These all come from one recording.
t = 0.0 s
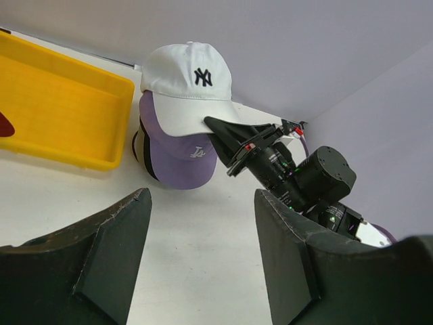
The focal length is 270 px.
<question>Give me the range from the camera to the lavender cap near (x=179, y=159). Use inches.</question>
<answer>22.2 in.</answer>
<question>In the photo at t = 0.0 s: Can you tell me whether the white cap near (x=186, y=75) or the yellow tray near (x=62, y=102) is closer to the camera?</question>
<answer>The white cap.</answer>
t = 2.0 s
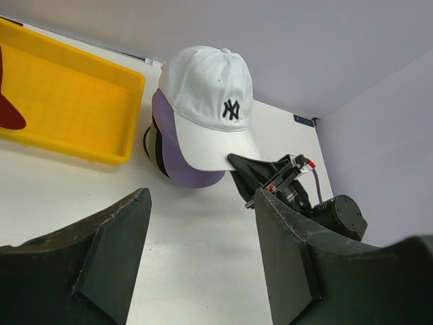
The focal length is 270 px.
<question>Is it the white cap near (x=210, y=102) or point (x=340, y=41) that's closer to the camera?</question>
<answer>The white cap near (x=210, y=102).</answer>
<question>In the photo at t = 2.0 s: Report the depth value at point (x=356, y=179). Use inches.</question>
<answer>36.5 in.</answer>
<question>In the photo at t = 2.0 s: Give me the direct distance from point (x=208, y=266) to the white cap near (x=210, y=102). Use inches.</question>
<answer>14.7 in.</answer>
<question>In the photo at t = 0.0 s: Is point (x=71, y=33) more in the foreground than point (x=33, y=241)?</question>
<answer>No.</answer>
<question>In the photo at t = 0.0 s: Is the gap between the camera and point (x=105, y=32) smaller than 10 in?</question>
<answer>No.</answer>
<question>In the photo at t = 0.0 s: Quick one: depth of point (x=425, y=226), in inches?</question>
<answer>28.5 in.</answer>
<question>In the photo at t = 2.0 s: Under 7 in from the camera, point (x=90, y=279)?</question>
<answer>Yes.</answer>
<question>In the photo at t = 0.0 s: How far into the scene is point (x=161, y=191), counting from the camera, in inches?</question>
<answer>25.6 in.</answer>
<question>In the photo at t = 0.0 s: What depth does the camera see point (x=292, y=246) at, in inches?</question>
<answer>3.1 in.</answer>
